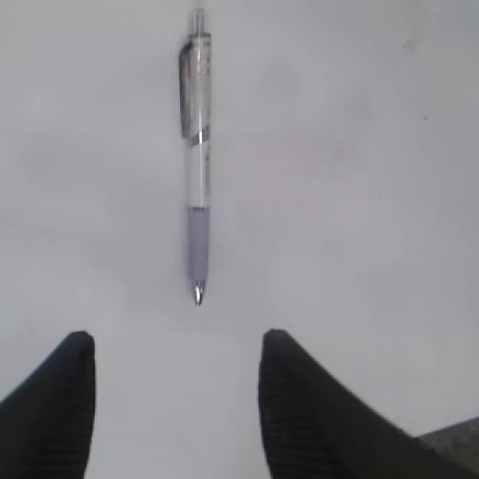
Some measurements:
the pen at x=197, y=168 lateral position vs fingertips: 0.01 m to the right.
sensor-to-pen at x=197, y=168 distance: 0.26 m.
